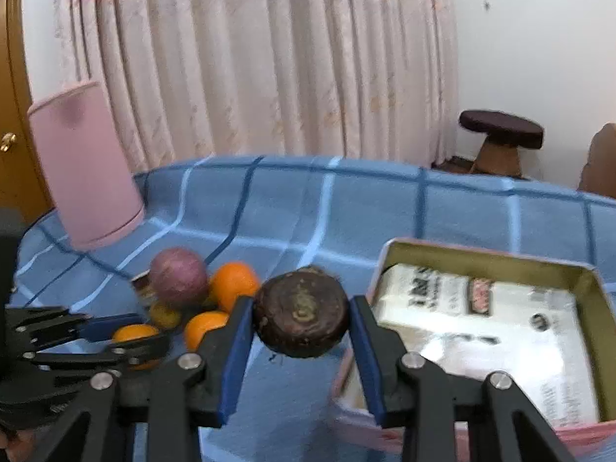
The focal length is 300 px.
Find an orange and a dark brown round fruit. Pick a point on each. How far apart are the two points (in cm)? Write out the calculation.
Orange: pixel (133, 333), depth ≈ 19.3 cm
Dark brown round fruit: pixel (301, 316), depth ≈ 10.6 cm
Offset in the image plane ≈ 13.3 cm
Depth offset = 19.3 - 10.6 = 8.7 cm
Straight-line distance = √(offset in the image plane² + depth offset²) = √(13.3² + 8.7²) = 15.9 cm
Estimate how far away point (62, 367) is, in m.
0.116
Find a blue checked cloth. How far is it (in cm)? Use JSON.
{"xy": [357, 207], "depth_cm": 31.7}
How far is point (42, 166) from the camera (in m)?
0.301
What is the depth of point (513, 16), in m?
1.362
